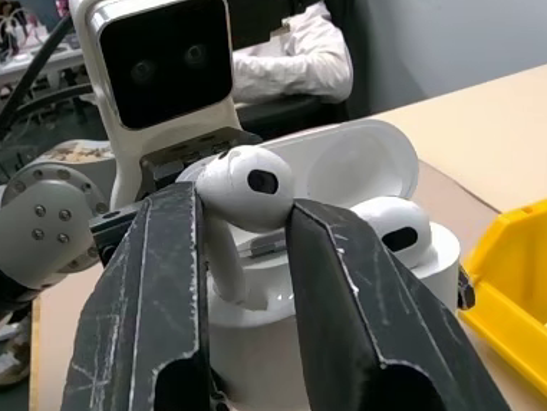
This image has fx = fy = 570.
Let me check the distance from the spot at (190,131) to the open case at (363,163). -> Around 6.1 centimeters
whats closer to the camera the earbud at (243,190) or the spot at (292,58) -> The earbud at (243,190)
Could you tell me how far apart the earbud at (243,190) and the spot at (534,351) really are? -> Around 27.1 centimeters
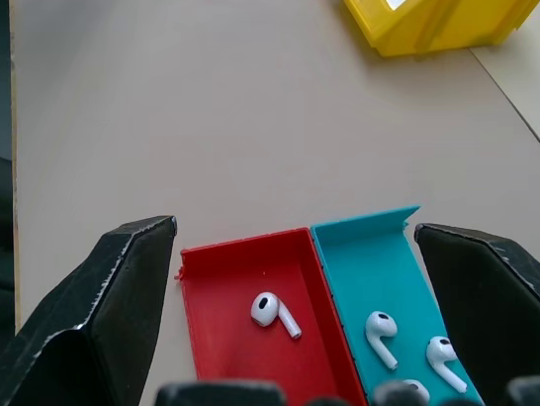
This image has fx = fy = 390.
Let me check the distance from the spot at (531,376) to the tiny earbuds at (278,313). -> Around 15.4 centimeters
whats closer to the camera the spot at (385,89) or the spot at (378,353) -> The spot at (378,353)
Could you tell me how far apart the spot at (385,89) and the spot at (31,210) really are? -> Around 27.2 centimeters
